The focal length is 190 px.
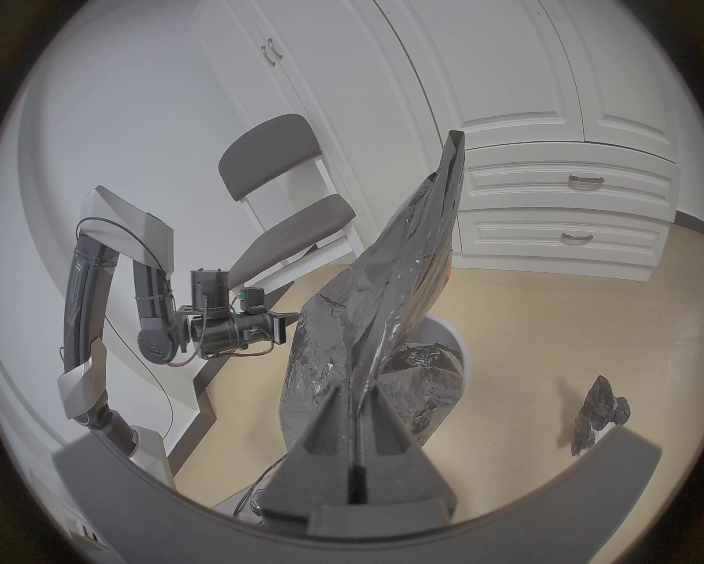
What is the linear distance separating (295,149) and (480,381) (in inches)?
36.26

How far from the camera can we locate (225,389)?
75.8 cm

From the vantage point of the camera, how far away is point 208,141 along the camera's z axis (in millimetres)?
643

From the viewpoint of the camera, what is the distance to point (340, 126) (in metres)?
0.537

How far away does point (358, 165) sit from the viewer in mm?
622

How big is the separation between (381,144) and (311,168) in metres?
0.333

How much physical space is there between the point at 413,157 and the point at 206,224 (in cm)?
95.4

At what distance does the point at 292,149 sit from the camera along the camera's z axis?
1.897ft

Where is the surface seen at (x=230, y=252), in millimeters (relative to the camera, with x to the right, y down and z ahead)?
(-646, -159, 898)

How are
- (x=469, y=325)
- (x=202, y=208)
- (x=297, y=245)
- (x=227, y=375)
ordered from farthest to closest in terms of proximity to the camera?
(x=227, y=375) > (x=202, y=208) > (x=469, y=325) > (x=297, y=245)

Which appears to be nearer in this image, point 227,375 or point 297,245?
point 297,245

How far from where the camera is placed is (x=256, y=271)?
416 mm

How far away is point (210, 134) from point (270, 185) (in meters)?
0.420

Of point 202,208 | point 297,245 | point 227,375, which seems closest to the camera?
point 297,245

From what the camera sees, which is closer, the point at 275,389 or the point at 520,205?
the point at 520,205

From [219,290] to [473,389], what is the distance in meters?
0.580

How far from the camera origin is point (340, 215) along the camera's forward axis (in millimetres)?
401

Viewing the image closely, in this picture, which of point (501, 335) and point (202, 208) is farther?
point (202, 208)

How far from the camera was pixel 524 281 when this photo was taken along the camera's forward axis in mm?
529

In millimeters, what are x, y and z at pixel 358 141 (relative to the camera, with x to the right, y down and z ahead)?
(23, -475, 552)

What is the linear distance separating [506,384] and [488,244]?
451 millimetres

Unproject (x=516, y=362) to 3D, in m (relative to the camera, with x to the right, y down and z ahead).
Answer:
(0.432, 0.211, 0.379)

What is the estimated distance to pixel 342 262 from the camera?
1141 mm
